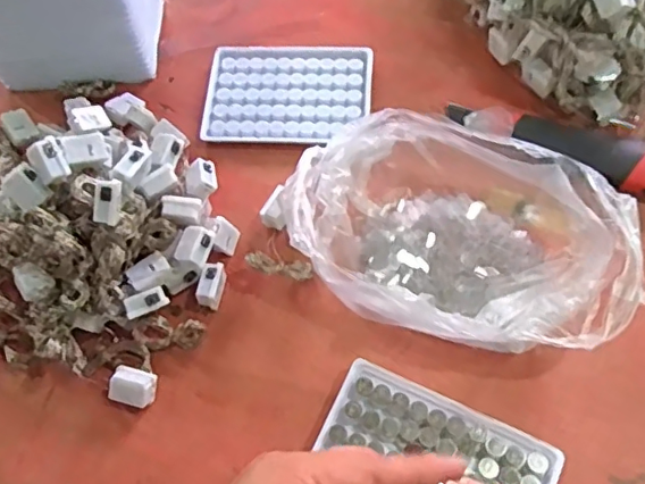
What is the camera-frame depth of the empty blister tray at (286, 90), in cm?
50.2
